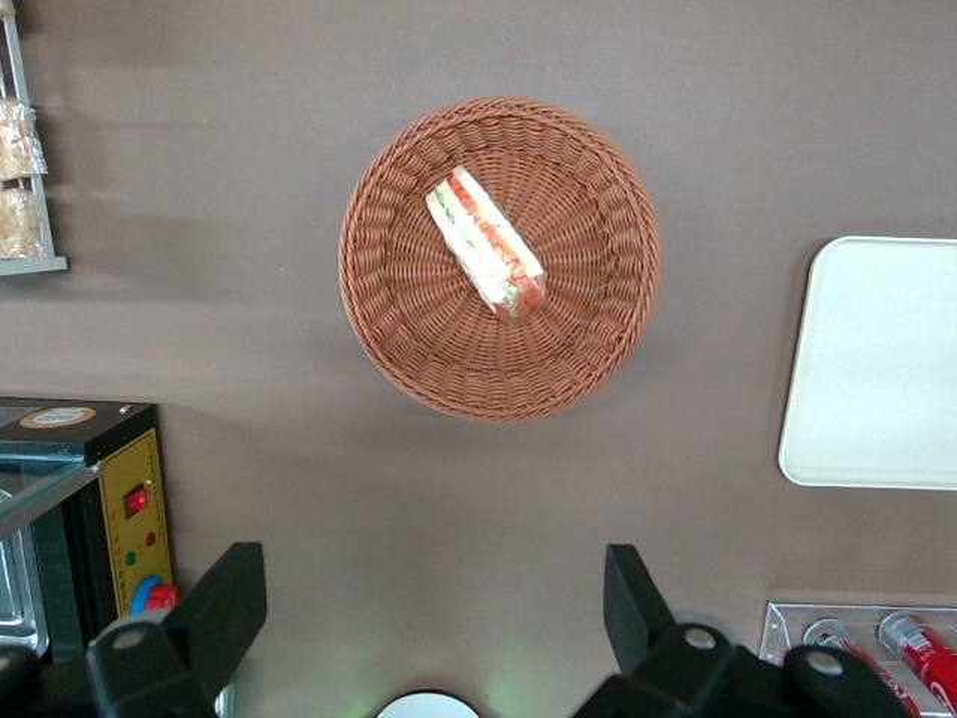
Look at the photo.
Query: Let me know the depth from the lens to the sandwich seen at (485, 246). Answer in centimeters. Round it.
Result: Somewhere near 48 centimeters.
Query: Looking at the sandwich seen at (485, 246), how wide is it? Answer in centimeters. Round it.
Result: About 5 centimeters.
